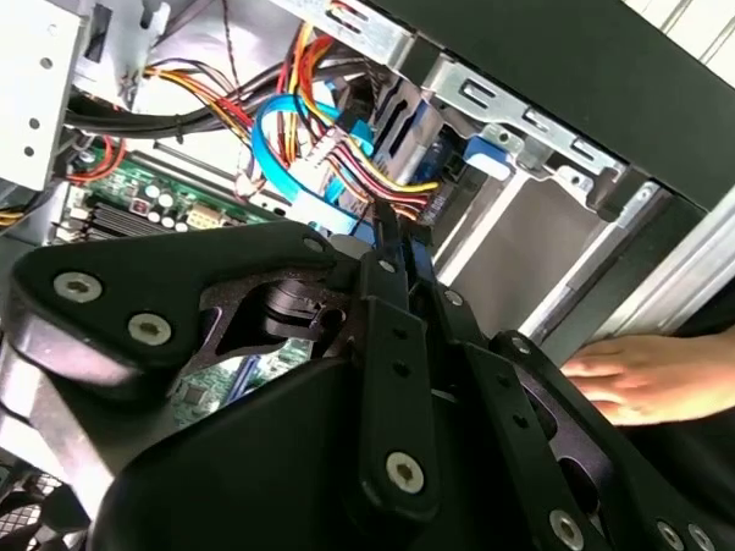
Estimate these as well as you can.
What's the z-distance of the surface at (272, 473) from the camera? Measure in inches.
Approximately 2.5 inches.

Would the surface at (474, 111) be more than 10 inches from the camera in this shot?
No.

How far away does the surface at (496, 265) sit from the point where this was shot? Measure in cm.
Approximately 29.0 centimetres.

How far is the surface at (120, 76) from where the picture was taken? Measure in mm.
Approximately 239 millimetres.

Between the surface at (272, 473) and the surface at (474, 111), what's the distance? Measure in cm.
Approximately 13.2 centimetres.

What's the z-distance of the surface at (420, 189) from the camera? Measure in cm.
Approximately 18.1 centimetres.

